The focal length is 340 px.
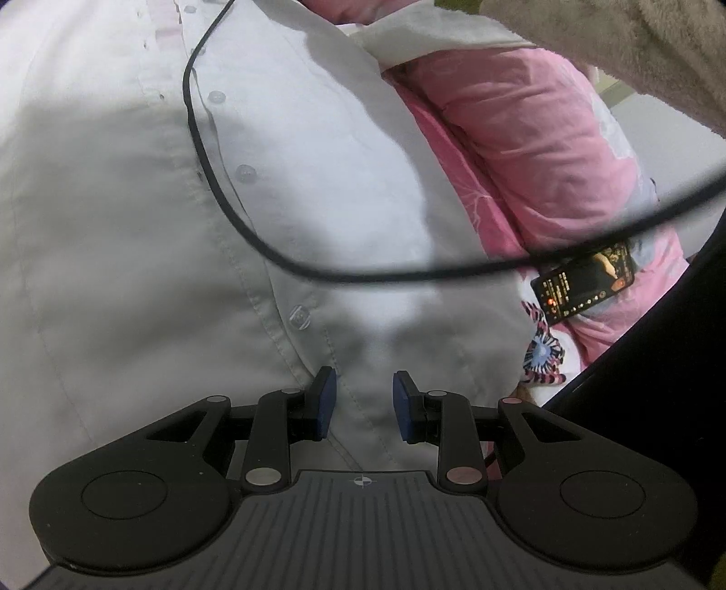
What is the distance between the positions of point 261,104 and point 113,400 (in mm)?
172

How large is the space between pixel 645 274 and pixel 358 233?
516mm

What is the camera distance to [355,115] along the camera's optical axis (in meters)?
0.237

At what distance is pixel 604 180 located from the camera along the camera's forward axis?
1.143ft

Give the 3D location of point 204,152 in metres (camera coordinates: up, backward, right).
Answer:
(0.067, -0.134, -0.074)

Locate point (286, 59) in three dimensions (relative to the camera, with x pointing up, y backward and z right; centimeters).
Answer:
(18.3, -20.8, -6.1)

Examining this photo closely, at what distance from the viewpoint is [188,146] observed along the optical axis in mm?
128

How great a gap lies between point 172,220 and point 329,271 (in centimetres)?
8.0

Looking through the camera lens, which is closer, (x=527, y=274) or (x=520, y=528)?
(x=520, y=528)

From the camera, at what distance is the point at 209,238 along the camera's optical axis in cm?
12.6

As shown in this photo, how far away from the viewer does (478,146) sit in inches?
15.56

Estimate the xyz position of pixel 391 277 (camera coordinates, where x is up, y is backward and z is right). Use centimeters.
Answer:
(1.2, -20.0, 1.5)

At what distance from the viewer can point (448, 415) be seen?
87mm

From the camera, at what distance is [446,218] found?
27.3 cm

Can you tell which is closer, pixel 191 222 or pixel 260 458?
pixel 260 458

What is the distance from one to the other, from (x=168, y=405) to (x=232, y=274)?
5.8cm

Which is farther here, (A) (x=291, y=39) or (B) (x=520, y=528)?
(A) (x=291, y=39)

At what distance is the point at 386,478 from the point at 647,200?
61.3 cm

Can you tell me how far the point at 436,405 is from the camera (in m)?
0.100

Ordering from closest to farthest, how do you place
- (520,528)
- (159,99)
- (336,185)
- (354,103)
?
(520,528), (159,99), (336,185), (354,103)

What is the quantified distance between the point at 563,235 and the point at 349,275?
35.8 cm

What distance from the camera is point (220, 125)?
144 millimetres

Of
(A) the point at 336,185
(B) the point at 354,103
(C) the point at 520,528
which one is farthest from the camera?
(B) the point at 354,103
